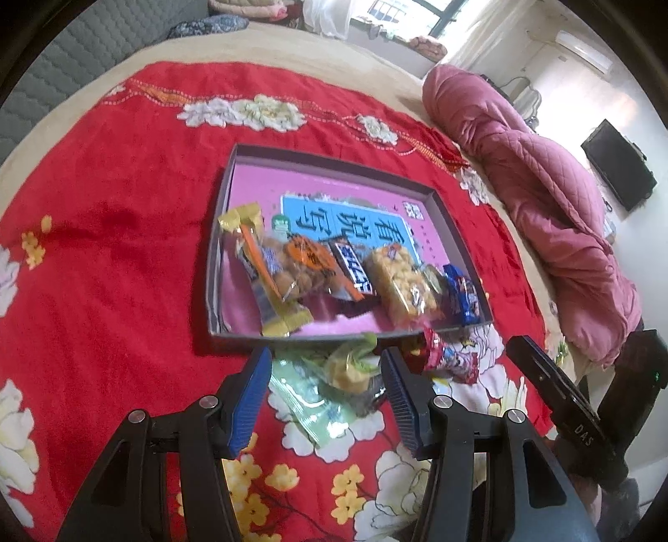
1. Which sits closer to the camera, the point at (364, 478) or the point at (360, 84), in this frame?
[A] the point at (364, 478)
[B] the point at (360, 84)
A
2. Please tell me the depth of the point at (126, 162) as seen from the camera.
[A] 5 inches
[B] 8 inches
B
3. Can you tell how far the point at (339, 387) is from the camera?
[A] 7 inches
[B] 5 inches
A
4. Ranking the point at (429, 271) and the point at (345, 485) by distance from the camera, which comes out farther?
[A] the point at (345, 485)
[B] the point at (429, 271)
B
